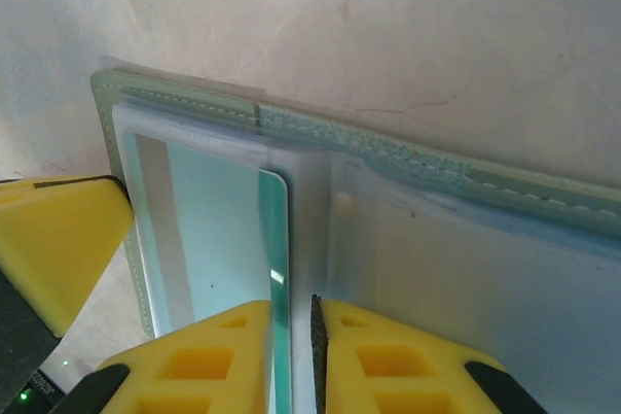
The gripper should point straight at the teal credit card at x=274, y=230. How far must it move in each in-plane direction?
Left 4mm, then up 21mm
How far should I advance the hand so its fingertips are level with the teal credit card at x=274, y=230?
6mm
